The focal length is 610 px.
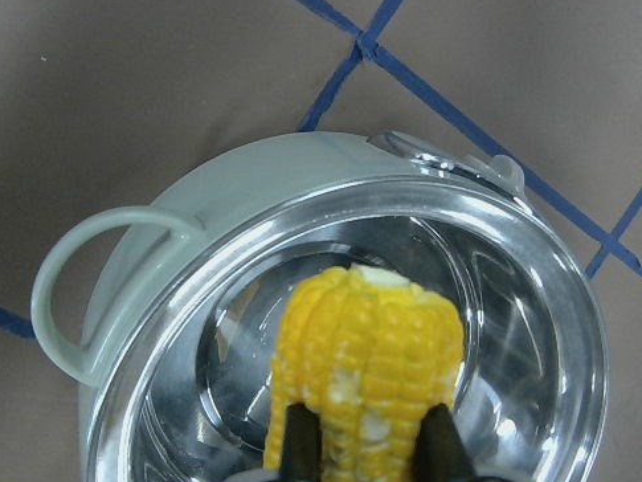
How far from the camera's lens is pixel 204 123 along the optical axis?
13.30 inches

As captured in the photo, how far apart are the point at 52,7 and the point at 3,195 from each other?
99 millimetres

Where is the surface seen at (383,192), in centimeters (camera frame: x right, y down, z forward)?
(2.4, -1.9, 23.9)

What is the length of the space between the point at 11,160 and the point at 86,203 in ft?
0.139

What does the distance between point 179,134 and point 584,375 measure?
24.2 centimetres

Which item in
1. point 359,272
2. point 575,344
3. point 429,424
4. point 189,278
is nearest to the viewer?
point 429,424

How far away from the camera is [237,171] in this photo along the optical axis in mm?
270

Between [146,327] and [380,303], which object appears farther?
[146,327]

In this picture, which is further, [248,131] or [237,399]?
[248,131]

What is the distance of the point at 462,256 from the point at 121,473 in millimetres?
191

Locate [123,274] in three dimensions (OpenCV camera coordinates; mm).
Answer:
(-77, 13, 241)

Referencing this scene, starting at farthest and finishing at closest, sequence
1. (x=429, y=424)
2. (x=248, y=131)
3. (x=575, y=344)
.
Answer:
(x=248, y=131)
(x=575, y=344)
(x=429, y=424)

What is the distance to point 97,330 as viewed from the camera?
0.236 meters

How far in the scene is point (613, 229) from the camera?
44.8 centimetres

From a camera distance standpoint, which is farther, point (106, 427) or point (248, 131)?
point (248, 131)

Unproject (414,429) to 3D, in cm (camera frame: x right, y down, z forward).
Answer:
(2.4, 4.9, 16.2)

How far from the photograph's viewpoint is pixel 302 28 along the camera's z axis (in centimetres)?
34.0

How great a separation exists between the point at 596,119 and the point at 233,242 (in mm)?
306

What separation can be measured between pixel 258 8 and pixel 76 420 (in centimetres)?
25.7

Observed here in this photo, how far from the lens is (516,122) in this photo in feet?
1.310

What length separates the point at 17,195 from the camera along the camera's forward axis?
12.52 inches

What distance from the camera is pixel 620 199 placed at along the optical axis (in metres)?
0.443

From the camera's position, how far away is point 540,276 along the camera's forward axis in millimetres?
283
